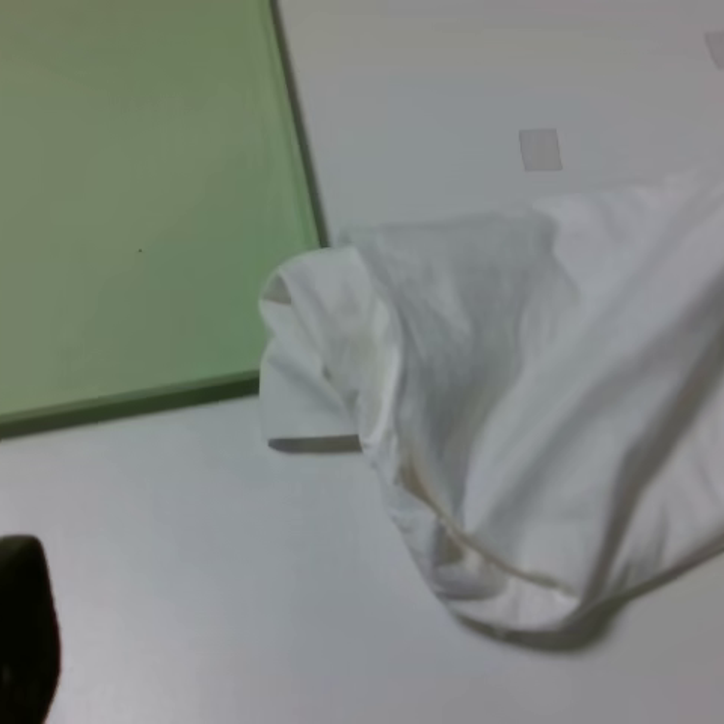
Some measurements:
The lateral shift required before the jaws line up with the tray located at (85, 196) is 0.121 metres left.
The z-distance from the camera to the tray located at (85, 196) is 0.354 metres.
